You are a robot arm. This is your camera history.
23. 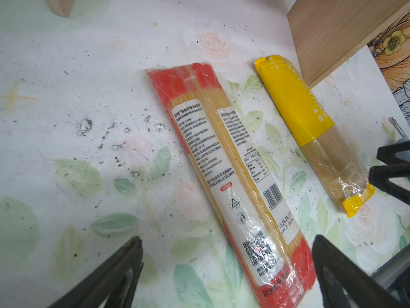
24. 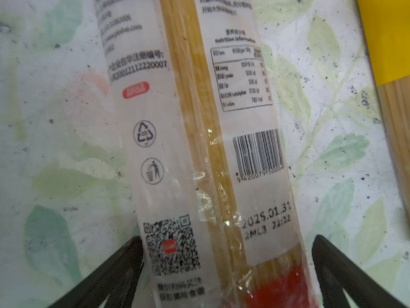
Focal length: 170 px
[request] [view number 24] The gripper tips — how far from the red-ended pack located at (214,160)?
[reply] 4.9 centimeters.
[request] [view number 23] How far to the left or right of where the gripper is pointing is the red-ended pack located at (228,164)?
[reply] Right: 0.2 centimeters.
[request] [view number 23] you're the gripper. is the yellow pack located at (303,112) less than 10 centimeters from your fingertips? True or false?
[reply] False.
